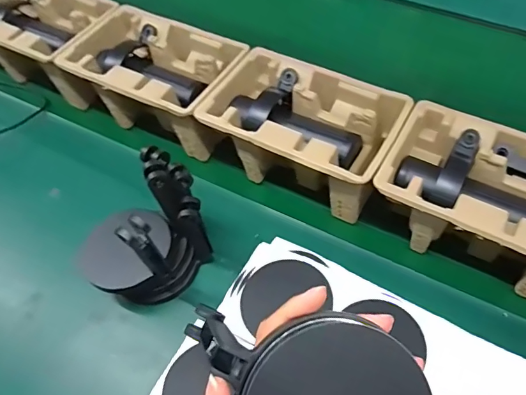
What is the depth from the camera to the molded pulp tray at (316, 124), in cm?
57.0
